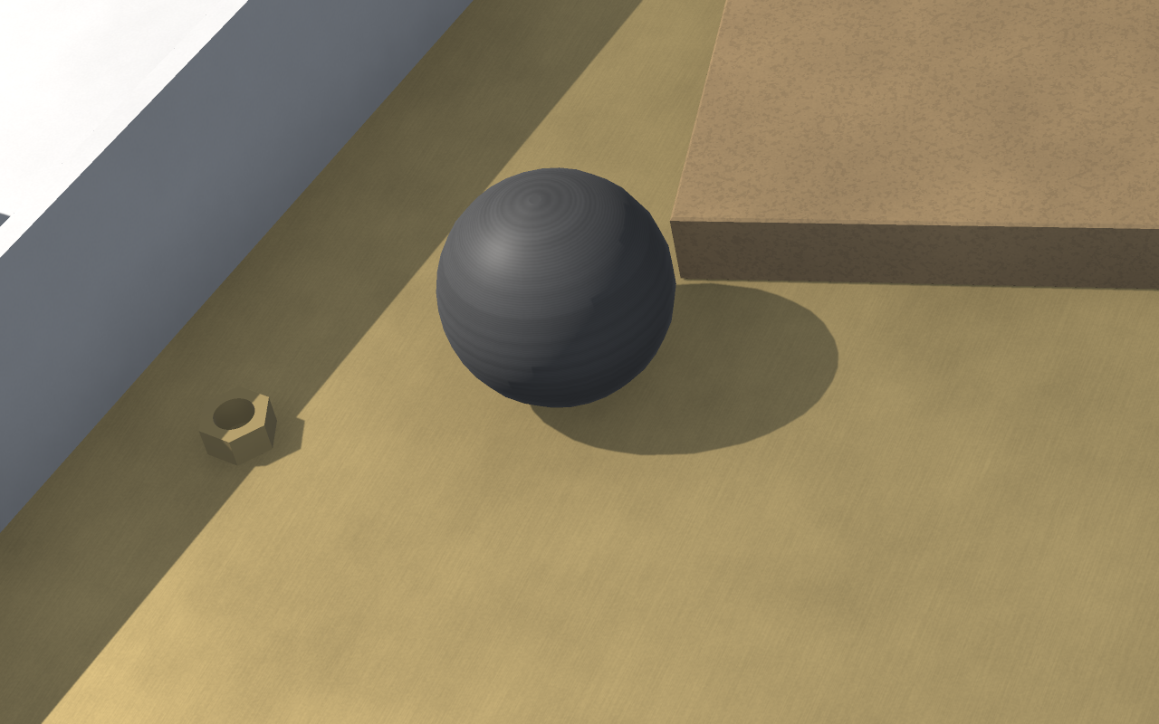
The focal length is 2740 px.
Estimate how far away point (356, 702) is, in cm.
71.3
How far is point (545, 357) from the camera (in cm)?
73.6
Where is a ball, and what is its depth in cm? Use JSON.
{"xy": [555, 288], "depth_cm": 72.9}
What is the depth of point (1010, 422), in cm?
74.5
